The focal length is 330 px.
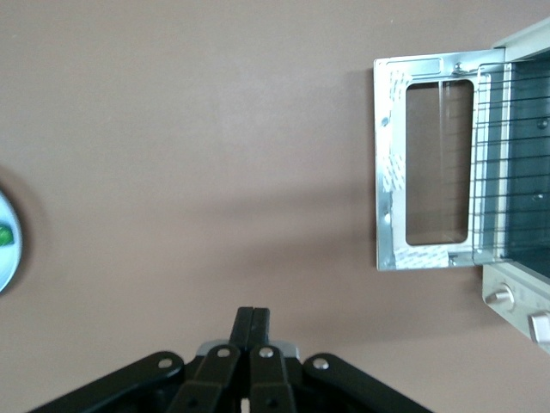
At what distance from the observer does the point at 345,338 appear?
1.766 feet

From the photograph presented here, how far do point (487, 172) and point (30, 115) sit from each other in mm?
649

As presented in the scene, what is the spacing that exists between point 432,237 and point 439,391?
27.3cm

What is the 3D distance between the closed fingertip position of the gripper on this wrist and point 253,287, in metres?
0.375

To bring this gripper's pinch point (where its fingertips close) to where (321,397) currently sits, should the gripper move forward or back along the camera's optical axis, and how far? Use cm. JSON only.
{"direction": "back", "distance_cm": 5.9}

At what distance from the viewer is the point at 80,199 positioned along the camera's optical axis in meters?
0.496

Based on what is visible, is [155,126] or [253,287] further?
[253,287]

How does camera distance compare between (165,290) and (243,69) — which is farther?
(165,290)

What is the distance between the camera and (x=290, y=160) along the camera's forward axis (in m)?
0.485

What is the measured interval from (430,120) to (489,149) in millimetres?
87

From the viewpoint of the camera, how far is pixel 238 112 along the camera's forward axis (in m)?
0.472

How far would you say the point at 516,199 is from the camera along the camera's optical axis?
0.455 m

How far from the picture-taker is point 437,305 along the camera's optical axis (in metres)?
0.528

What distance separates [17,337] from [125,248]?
24.6 cm

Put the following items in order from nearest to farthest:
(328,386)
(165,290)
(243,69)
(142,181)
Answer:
(328,386), (243,69), (142,181), (165,290)

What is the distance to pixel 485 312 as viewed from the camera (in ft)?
1.738

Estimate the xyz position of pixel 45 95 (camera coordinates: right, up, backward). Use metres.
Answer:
(-0.334, 0.159, -0.468)

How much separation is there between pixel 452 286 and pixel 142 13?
0.609 m

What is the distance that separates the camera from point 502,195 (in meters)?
0.449

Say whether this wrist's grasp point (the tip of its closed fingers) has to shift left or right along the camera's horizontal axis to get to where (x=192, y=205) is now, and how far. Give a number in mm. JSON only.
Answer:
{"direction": "left", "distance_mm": 119}

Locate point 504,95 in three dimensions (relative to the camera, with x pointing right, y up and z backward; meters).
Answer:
(0.291, 0.143, -0.423)

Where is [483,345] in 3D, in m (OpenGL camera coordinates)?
(0.337, -0.228, -0.540)

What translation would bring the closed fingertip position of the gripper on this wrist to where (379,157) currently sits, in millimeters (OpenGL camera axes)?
(147, 122, -298)

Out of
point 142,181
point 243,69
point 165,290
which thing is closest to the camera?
point 243,69

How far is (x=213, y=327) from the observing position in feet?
1.754

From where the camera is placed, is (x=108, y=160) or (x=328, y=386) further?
(x=108, y=160)

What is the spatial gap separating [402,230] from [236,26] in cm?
36.9
